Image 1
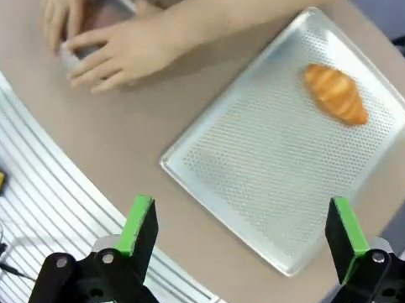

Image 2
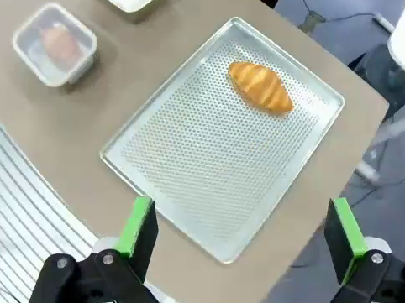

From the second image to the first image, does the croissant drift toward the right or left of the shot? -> right
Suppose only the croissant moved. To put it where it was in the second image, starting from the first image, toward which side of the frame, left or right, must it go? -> left
